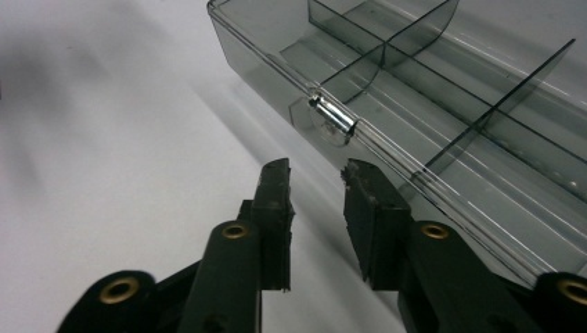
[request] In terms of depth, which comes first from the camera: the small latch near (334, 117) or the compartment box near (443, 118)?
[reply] small latch
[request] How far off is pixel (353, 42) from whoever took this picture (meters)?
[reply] 0.178
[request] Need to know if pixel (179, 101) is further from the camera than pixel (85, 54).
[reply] No.
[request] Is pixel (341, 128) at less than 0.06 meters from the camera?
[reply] No.
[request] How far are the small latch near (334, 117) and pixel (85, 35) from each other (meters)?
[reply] 0.232
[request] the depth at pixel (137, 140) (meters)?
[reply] 0.169
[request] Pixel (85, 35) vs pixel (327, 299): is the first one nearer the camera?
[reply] No.
